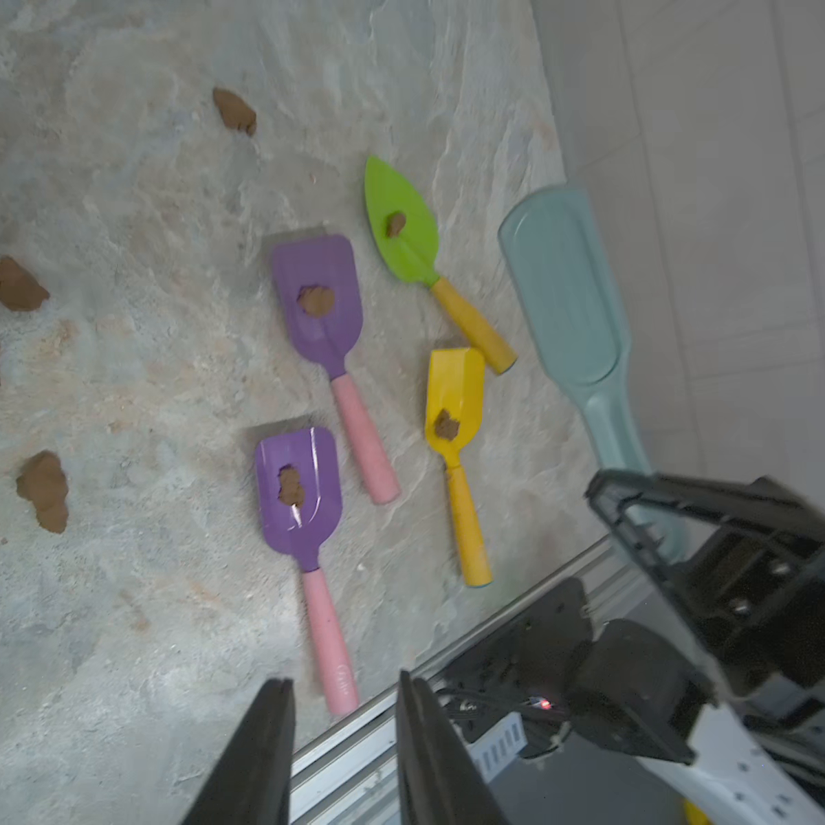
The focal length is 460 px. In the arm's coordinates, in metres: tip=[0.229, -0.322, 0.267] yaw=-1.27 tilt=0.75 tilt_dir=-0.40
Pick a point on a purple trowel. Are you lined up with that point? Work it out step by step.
Purple trowel: pixel (300, 493)
Going straight down, the gripper lands at: (154, 544)
Offset right in the picture ≈ 0.098 m
Offset up in the picture ≈ 0.030 m
Picture right, in the arm's axes = (cos(yaw), sin(yaw)) = (cos(-1.27), sin(-1.27)) = (0.296, -0.955)
Picture up, in the arm's axes = (-sin(yaw), cos(yaw)) = (0.955, 0.296)
Move = offset right × picture right + offset up × picture up = 0.098 × (0.296, -0.955) + 0.030 × (0.955, 0.296) = (0.058, -0.085) m
New position = tip + move = (0.229, -0.322) + (0.058, -0.085) = (0.287, -0.407) m
Distance to move = √(0.058² + (-0.085)²) = 0.103 m
Lined up (within 0.02 m)? 0.103 ≥ 0.02, so no
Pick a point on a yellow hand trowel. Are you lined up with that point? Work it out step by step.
Yellow hand trowel: pixel (456, 382)
Going straight down, the gripper lands at: (154, 544)
Offset right in the picture ≈ 0.247 m
Offset up in the picture ≈ 0.121 m
Picture right, in the arm's axes = (cos(yaw), sin(yaw)) = (cos(-1.27), sin(-1.27)) = (0.296, -0.955)
Picture up, in the arm's axes = (-sin(yaw), cos(yaw)) = (0.955, 0.296)
Move = offset right × picture right + offset up × picture up = 0.247 × (0.296, -0.955) + 0.121 × (0.955, 0.296) = (0.189, -0.200) m
New position = tip + move = (0.229, -0.322) + (0.189, -0.200) = (0.418, -0.522) m
Distance to move = √(0.189² + (-0.200)²) = 0.275 m
Lined up (within 0.02 m)? 0.275 ≥ 0.02, so no
